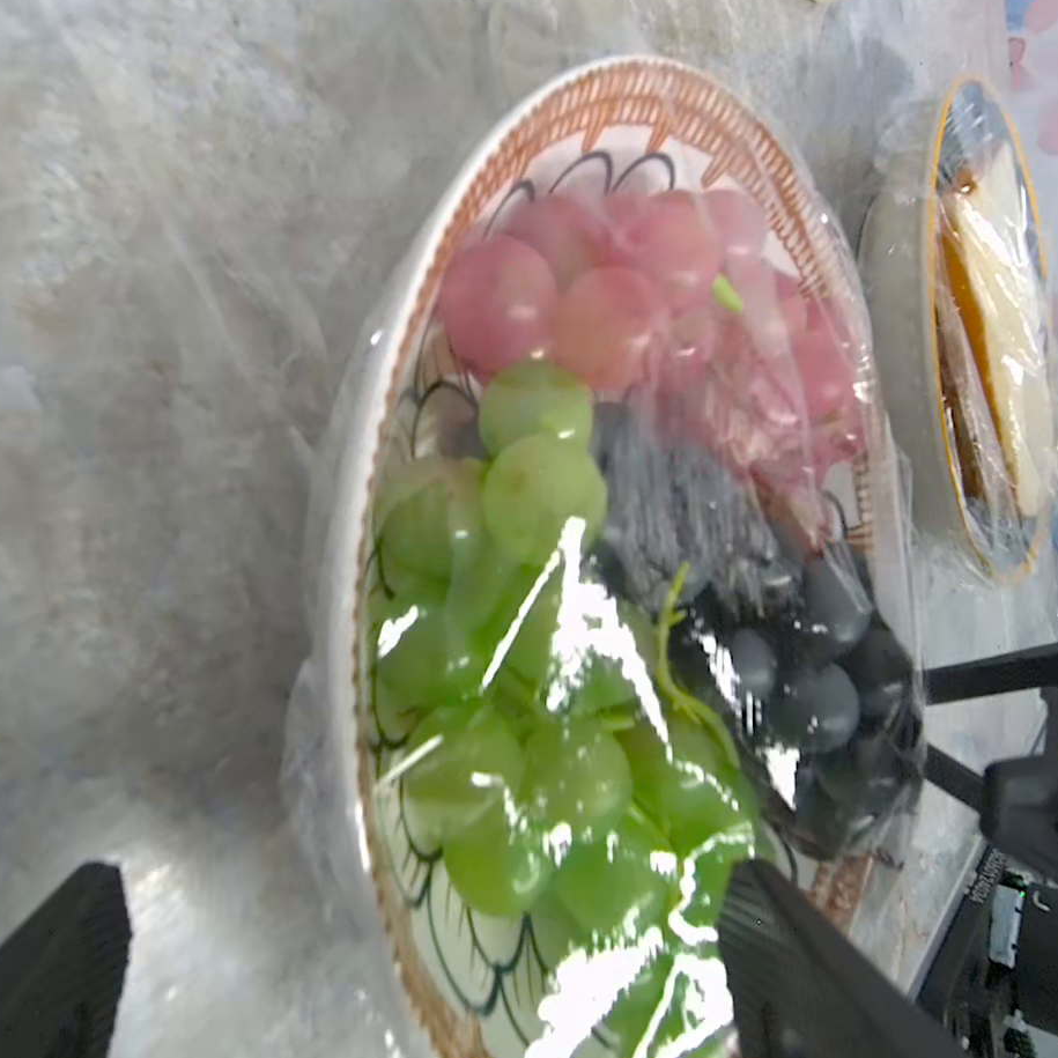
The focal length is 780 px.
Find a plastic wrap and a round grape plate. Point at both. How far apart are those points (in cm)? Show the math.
Plastic wrap: at (951, 231), depth ~ 28.5 cm
Round grape plate: at (635, 126), depth ~ 15.3 cm
Gap in the image plane ~ 15.1 cm
Depth gap = 28.5 - 15.3 = 13.2 cm
Straight-line distance = sqrt(gap in the image plane**2 + depth gap**2) = sqrt(15.1**2 + 13.2**2) = 20.1 cm
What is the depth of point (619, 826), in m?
0.121
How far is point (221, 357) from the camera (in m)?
0.127
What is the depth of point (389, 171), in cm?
15.3
